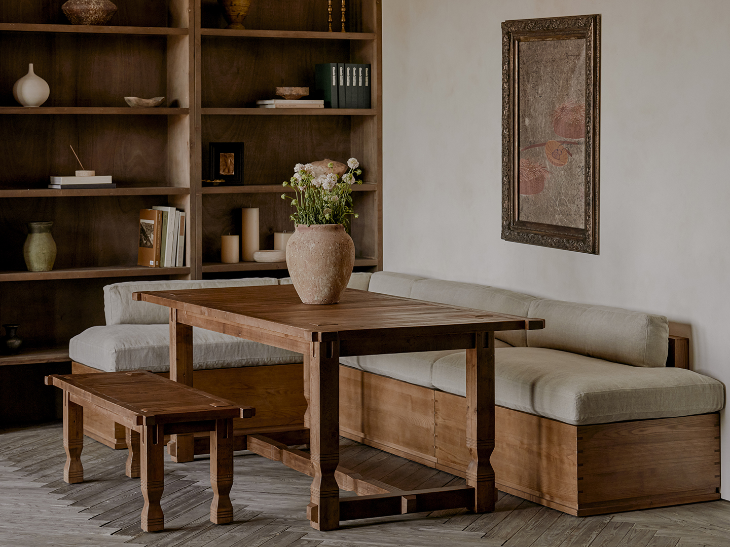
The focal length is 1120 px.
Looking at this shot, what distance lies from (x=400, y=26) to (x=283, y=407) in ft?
7.16

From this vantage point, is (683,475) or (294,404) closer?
(683,475)

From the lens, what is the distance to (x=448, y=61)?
18.6ft

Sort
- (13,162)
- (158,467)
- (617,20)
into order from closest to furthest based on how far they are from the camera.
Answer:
(158,467) → (617,20) → (13,162)

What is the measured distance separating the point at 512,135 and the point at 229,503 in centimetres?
227

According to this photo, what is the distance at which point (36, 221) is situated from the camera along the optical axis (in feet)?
19.1

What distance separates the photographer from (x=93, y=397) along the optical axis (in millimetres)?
4020

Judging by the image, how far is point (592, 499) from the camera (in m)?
3.88

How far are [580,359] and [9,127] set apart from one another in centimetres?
316

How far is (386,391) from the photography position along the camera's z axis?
4.88m

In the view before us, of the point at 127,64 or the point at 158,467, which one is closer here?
the point at 158,467

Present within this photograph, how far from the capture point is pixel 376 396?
4958 millimetres

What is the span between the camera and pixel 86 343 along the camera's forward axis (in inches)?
203

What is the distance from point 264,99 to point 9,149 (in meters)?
1.40

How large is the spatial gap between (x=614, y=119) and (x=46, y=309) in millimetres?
3065

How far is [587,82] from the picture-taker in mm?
4686

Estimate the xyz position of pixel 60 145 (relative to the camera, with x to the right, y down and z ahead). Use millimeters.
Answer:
(-1581, -665, 5829)

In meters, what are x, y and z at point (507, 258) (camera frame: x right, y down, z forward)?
(0.67, -0.07, 5.30)

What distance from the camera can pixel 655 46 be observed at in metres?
4.35

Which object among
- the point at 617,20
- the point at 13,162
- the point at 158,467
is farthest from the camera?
the point at 13,162

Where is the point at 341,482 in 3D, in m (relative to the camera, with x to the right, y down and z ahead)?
(-0.09, 0.79, 4.21)

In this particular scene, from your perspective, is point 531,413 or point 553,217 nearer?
point 531,413

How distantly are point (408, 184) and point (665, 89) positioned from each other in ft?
6.51
